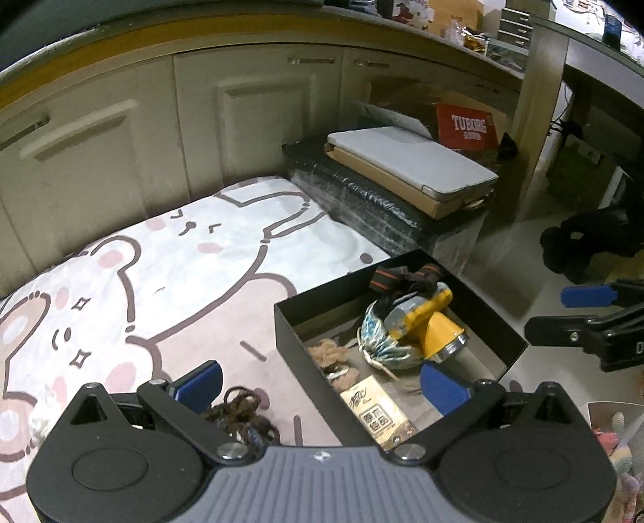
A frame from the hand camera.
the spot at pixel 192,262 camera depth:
16 inches
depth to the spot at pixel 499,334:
11 inches
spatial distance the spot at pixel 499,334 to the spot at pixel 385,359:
5 inches
